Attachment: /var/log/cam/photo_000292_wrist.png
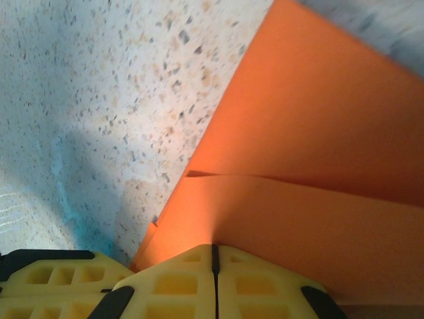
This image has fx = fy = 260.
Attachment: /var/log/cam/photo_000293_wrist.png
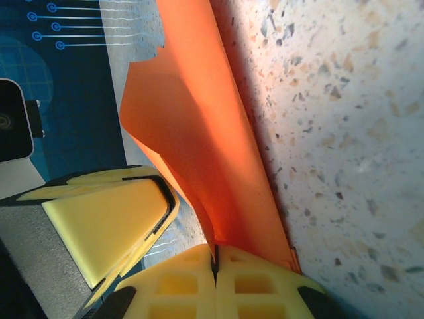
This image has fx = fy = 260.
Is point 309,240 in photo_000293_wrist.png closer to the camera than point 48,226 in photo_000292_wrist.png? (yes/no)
Yes.
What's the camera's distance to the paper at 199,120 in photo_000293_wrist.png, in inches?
3.6
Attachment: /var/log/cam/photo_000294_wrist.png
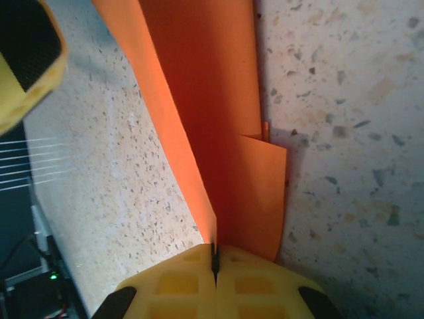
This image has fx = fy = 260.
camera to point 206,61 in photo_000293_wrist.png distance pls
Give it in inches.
3.2
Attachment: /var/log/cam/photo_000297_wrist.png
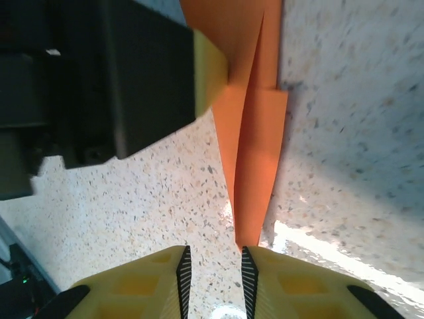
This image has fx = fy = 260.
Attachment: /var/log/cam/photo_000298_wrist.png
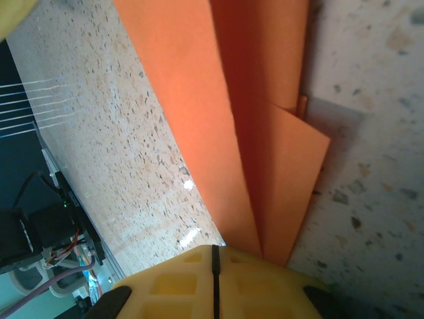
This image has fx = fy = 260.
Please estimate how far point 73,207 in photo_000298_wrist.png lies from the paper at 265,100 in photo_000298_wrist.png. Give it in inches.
17.6
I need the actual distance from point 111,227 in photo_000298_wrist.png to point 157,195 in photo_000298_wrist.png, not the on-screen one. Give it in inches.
6.4
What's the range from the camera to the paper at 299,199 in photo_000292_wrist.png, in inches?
2.9
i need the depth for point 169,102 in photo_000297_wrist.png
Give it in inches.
4.0
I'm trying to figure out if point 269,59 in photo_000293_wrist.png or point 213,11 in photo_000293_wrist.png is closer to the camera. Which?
point 269,59 in photo_000293_wrist.png
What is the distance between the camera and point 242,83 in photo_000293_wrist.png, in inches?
3.1
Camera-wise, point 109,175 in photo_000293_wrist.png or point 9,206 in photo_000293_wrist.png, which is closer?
point 9,206 in photo_000293_wrist.png
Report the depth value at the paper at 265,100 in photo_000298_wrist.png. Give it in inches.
2.1
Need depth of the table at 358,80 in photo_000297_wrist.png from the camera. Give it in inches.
4.2
